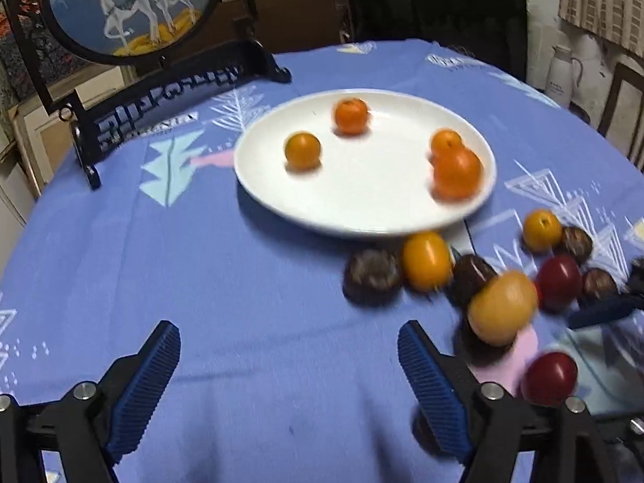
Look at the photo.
Q1. In this gripper camera view, is the dark brown fruit near 372,280 narrow enough to fit between fingers that open to 7 cm? True or false?
A1. true

Q2. To be placed on the dark brown fruit near 372,280, does the white plate near 372,181 have to go down or up in the frame?
A2. down

Q3. Is the white plate near 372,181 closer to the camera than the dark brown fruit near 372,280? Answer closer if so, farther if not.
A3. farther

